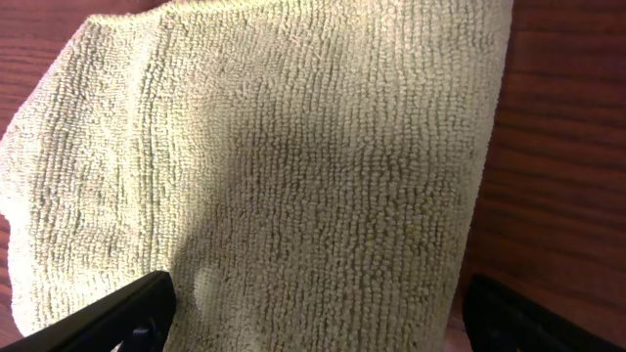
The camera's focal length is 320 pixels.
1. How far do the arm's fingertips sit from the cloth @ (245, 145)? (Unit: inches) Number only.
1.9
